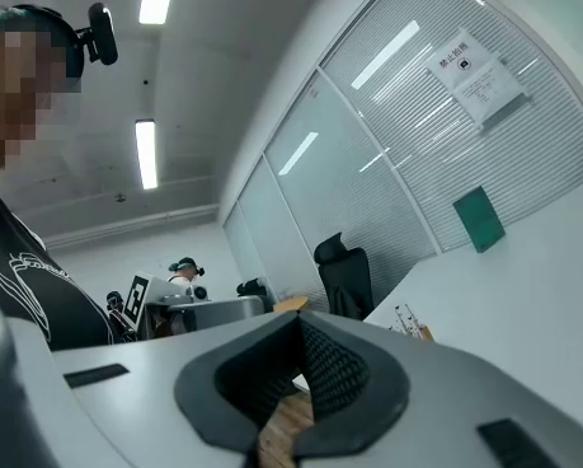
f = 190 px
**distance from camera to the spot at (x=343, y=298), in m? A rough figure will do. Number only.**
1.2

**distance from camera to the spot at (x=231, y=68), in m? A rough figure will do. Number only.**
2.0

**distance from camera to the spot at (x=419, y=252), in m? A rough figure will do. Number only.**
1.1

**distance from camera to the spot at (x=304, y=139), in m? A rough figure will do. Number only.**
1.6

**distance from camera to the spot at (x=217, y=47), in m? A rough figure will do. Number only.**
1.7

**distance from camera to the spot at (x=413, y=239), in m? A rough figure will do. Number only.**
1.1

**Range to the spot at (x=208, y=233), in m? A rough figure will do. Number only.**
3.9

